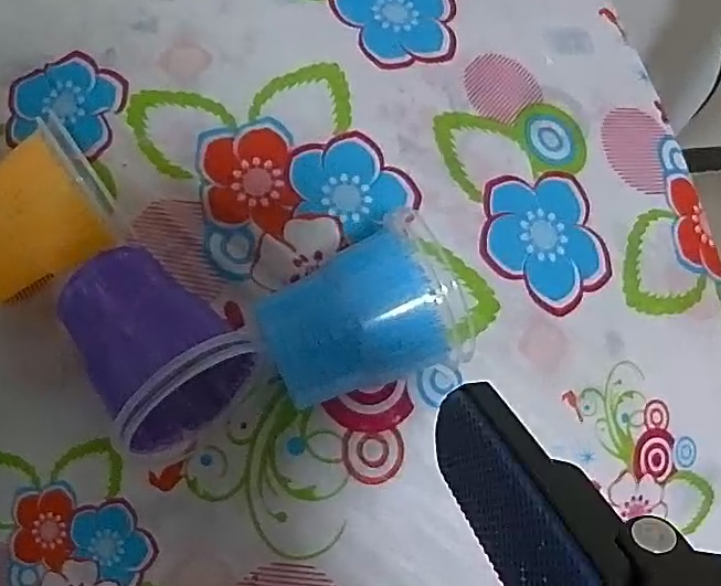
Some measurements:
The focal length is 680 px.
<question>Give the pixel coordinates of the orange cup.</question>
<answer>[27, 221]</answer>
<question>Find a purple cup. Give the pixel, then the depth in cm.</question>
<answer>[154, 345], 25.3 centimeters</answer>
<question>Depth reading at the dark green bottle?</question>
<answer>can't see any dark green bottle</answer>
<question>How far does the camera sit from the blue cup?</question>
<answer>roughly 27.7 centimeters</answer>
<question>Let me know the depth of the point at [338, 377].</question>
<answer>roughly 28.4 centimeters</answer>
